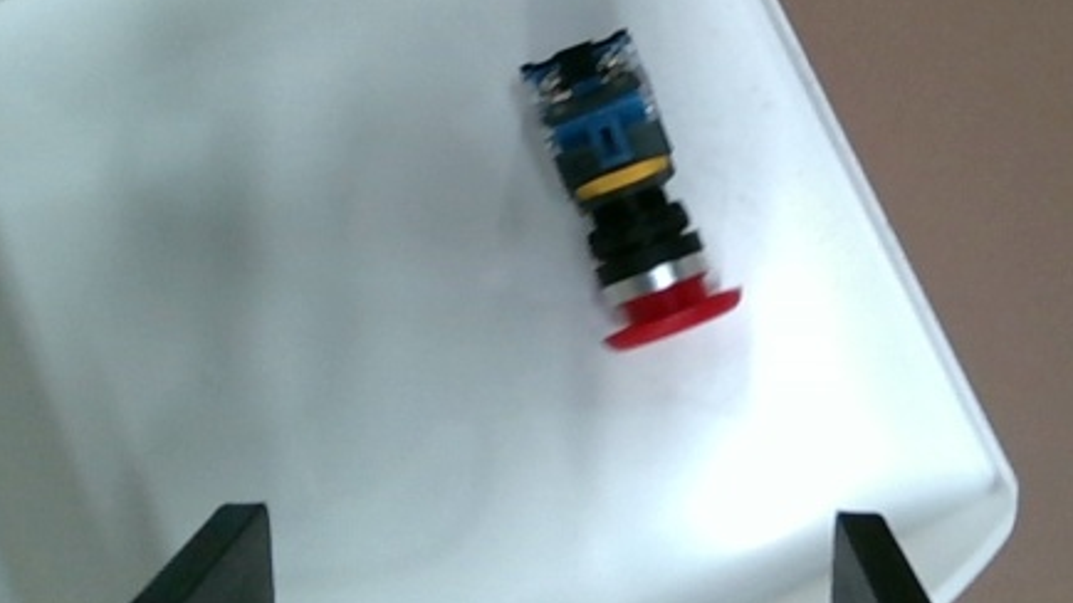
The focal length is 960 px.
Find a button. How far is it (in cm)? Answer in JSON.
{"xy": [624, 208], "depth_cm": 24.3}
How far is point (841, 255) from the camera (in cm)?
27.7
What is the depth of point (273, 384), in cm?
27.8
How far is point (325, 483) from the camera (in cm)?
27.7
